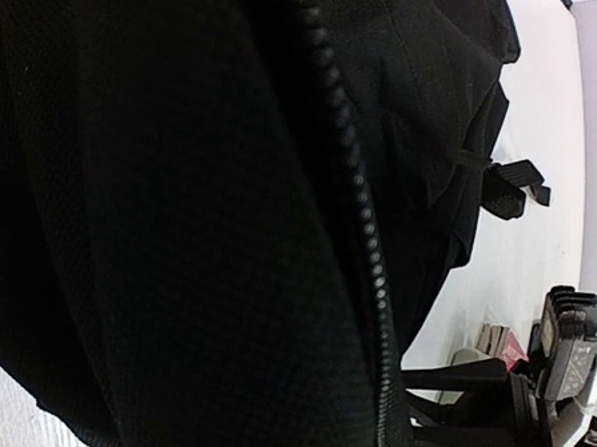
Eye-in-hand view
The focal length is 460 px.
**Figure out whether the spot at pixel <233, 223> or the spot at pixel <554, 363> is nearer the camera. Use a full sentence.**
Between the spot at pixel <554, 363> and the spot at pixel <233, 223>, the one more in the foreground is the spot at pixel <233, 223>.

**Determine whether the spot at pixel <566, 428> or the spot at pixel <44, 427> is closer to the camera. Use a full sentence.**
Depth-wise, of the spot at pixel <566, 428> and the spot at pixel <44, 427>, the nearer is the spot at pixel <44, 427>.

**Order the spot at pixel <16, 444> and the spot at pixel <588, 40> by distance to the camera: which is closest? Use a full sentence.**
Of the spot at pixel <16, 444> and the spot at pixel <588, 40>, the shallower in depth is the spot at pixel <16, 444>.

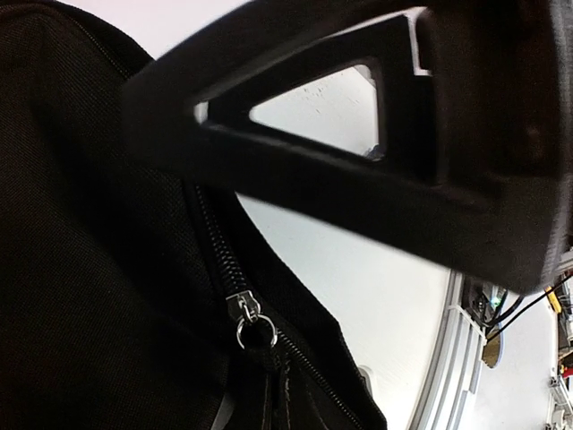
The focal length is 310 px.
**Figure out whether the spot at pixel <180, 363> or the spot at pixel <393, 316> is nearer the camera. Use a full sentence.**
Between the spot at pixel <393, 316> and the spot at pixel <180, 363>, the one more in the foreground is the spot at pixel <180, 363>.

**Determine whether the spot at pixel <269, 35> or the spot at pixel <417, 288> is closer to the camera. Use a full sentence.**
Depth-wise, of the spot at pixel <269, 35> and the spot at pixel <417, 288>, the nearer is the spot at pixel <269, 35>.

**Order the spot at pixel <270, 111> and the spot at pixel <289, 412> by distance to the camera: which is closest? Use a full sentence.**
Of the spot at pixel <270, 111> and the spot at pixel <289, 412>, the shallower in depth is the spot at pixel <289, 412>.

